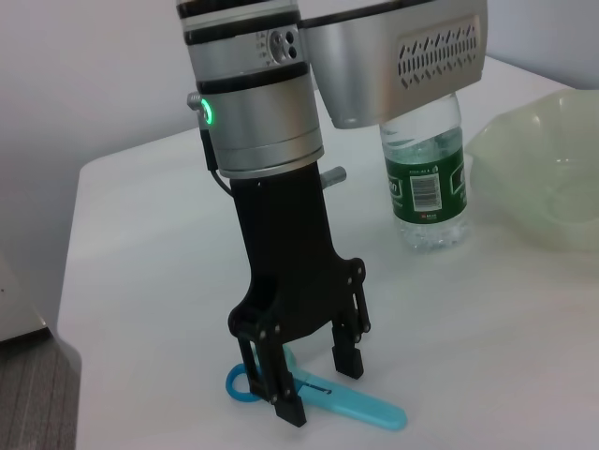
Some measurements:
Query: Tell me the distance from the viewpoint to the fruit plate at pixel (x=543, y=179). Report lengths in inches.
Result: around 19.7 in
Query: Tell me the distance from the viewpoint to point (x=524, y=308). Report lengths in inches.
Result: around 15.3 in
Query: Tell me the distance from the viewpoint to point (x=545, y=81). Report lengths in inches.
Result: around 27.4 in
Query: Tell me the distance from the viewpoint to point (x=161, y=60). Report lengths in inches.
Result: around 31.8 in
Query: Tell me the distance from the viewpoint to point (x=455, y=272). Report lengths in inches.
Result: around 17.1 in
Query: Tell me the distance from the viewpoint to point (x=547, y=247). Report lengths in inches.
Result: around 17.1 in
